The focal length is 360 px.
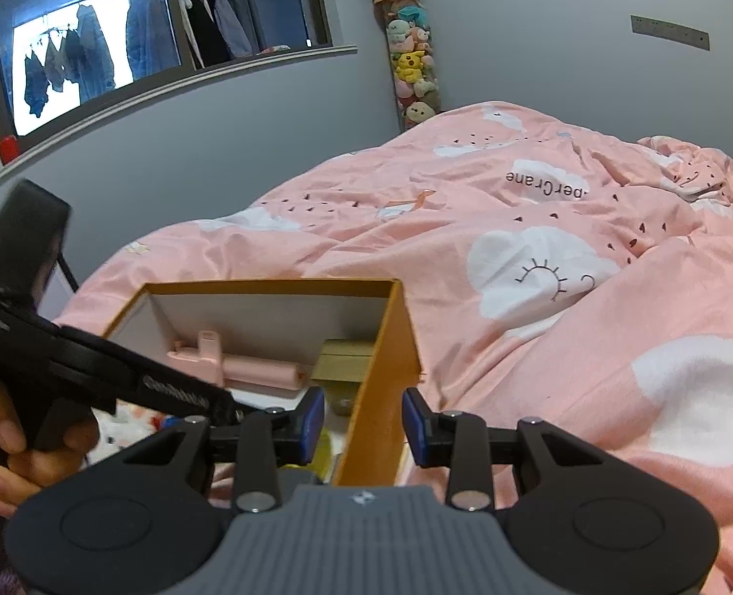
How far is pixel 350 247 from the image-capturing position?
477 millimetres

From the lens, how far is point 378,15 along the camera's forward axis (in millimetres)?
1797

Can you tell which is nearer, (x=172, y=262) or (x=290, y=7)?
(x=172, y=262)

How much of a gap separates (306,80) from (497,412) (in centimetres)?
190.2

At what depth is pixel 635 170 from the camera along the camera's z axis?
0.524m

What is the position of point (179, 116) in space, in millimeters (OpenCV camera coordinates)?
(-772, -757, 1236)

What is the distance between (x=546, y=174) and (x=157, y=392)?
0.645m

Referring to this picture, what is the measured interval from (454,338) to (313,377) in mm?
131

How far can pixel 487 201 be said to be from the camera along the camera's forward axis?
1.915ft

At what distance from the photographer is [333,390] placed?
28.9 centimetres

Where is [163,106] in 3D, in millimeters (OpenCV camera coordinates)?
(-823, -784, 1169)

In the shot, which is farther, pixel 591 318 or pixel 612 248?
pixel 612 248

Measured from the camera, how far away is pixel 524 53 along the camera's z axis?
1.528 m

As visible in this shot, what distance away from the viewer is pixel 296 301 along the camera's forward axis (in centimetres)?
30.7

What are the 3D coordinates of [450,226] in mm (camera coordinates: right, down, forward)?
(97, -82, 406)

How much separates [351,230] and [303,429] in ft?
1.543

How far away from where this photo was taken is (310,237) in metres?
0.517

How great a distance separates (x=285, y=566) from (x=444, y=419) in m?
0.062

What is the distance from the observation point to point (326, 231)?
578mm

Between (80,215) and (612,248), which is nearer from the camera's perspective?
(612,248)

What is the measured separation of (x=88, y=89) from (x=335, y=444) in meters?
2.238

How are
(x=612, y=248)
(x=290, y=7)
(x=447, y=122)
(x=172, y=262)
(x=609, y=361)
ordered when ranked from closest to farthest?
(x=609, y=361), (x=612, y=248), (x=172, y=262), (x=447, y=122), (x=290, y=7)

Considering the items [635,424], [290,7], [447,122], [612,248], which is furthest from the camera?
[290,7]
